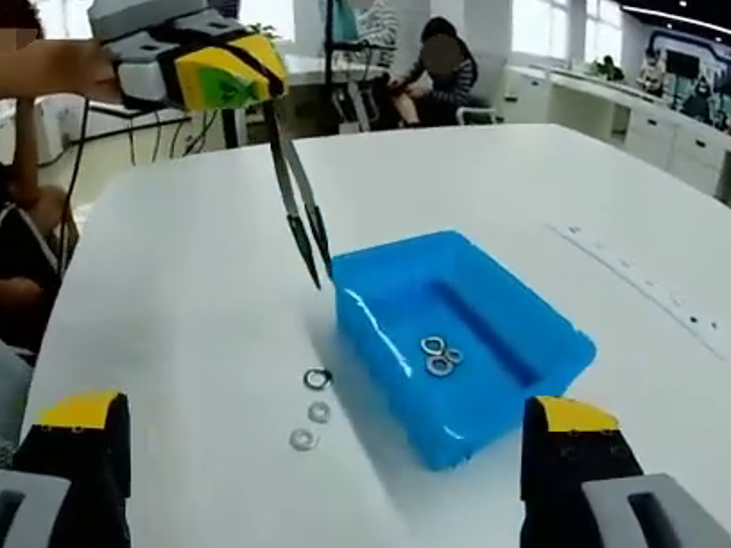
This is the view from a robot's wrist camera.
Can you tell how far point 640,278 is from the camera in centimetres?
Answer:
35.6 cm
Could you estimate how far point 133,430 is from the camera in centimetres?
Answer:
19.8 cm
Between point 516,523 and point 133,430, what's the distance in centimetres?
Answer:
23.8 cm
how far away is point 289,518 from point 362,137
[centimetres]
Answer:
70.7 cm
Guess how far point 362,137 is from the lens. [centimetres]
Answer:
74.3 cm
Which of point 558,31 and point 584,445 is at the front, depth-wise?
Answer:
point 584,445
